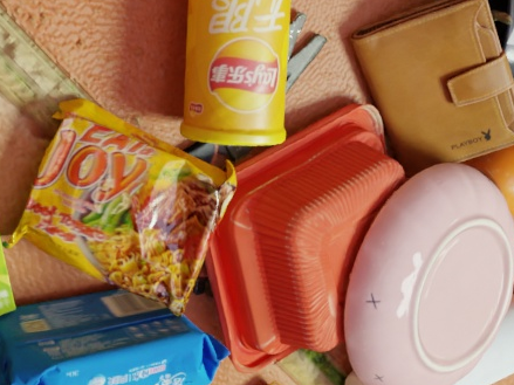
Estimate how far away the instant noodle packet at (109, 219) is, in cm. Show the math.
Opposite edges: (39, 166), (209, 237)
Actual size ~ 12.0 cm
Size in pixels = sqrt((209 - 39)**2 + (237 - 166)**2) = 184 px
Focal length ~ 1070 px
Depth = focal length * actual size / size in pixels = 1070 * 12.0 / 184 = 69.8 cm
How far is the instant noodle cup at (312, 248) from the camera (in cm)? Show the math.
Opposite edges: (348, 104), (246, 369)
Actual size ~ 21.2 cm
Size in pixels = sqrt((348 - 246)**2 + (369 - 104)**2) = 284 px
Depth = focal length * actual size / size in pixels = 1070 * 21.2 / 284 = 79.9 cm
